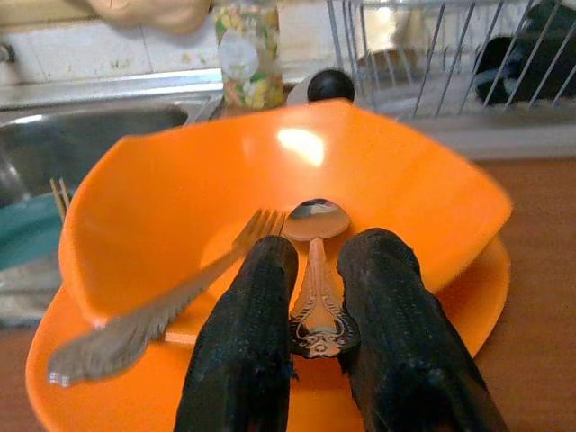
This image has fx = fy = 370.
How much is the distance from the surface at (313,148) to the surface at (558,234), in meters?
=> 0.160
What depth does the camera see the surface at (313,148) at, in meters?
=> 0.250
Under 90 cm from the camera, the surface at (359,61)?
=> yes
